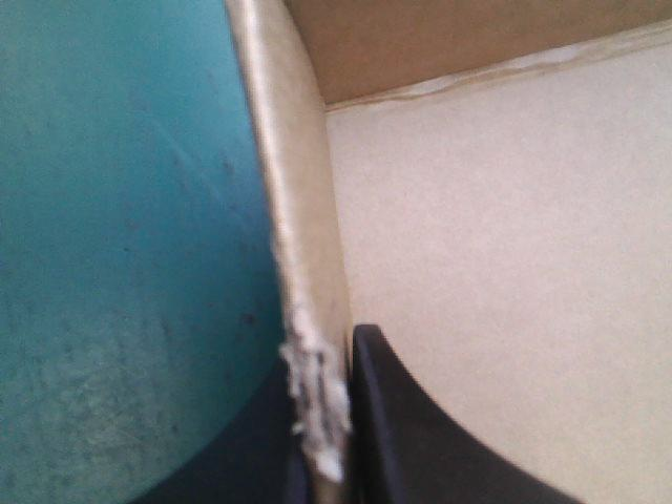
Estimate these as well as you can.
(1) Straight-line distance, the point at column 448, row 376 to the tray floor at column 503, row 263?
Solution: The distance is about 3.8 cm.
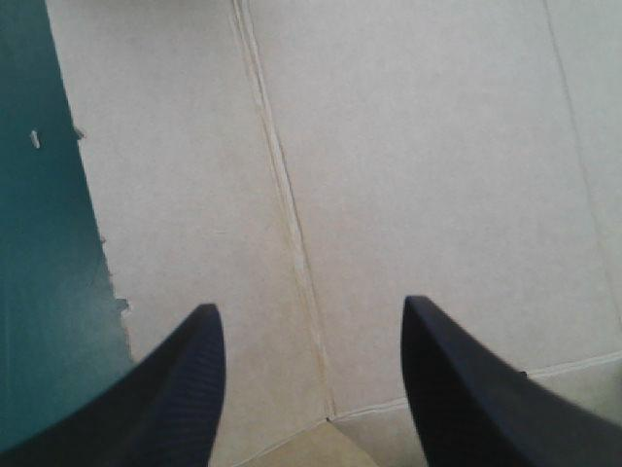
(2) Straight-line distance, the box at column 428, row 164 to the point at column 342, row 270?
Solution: The distance is about 8.1 cm.
